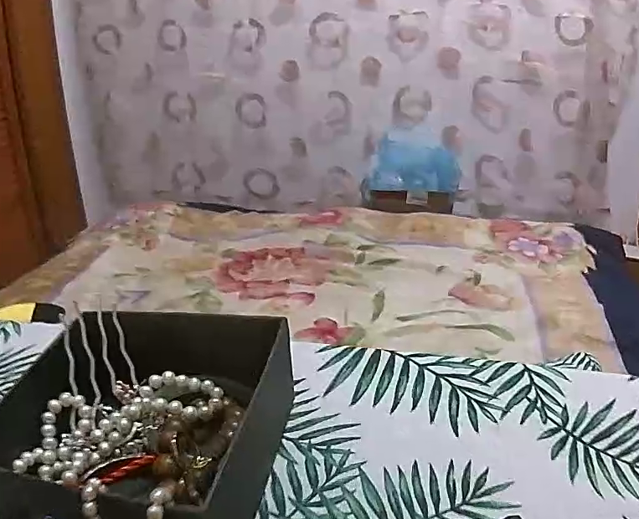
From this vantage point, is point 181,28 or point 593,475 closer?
point 593,475

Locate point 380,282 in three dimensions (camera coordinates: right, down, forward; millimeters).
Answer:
(130, 47, 1098)

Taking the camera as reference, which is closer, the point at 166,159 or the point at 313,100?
the point at 313,100

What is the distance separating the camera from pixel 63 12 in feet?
6.520

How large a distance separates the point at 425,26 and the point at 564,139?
0.681 metres

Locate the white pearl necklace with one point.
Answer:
(122, 427)

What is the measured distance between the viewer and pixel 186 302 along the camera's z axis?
1.033 metres

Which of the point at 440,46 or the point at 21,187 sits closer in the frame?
the point at 21,187

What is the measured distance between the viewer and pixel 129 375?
0.945 ft

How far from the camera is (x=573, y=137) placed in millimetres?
1837

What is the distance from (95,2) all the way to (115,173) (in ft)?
2.740

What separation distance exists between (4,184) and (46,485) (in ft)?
4.184

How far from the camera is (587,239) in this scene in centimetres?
127.0

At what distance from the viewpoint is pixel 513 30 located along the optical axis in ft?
5.781

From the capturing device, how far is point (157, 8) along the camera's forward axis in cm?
194.7

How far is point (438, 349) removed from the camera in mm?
842

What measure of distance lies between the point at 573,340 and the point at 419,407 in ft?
2.343

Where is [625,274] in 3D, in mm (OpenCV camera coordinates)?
(758, -5, 1129)
